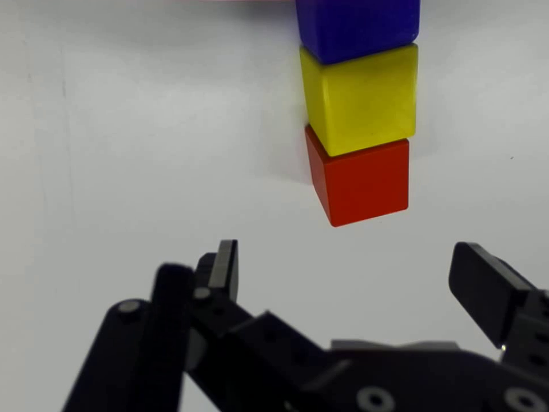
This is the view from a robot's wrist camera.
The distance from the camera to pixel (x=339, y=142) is 213 mm.
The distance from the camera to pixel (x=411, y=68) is 196 mm.
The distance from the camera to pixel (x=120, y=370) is 83 mm.
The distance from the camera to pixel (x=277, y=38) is 225 mm.
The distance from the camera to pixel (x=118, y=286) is 310 mm.
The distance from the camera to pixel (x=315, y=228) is 309 mm.
